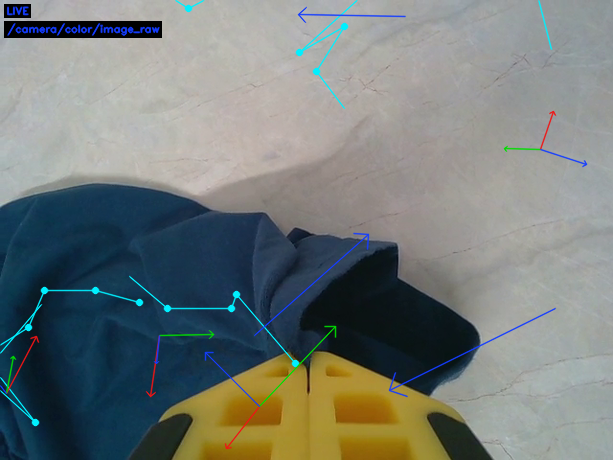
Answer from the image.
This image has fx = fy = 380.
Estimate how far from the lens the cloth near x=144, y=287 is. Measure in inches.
10.9
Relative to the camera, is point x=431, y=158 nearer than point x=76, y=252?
Yes
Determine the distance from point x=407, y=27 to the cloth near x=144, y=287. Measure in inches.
10.4
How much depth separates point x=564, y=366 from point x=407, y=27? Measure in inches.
2.0
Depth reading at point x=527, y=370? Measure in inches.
8.3
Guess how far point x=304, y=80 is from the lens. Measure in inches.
10.9
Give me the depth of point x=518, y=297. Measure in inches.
8.6
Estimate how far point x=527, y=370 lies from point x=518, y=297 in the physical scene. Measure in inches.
1.6
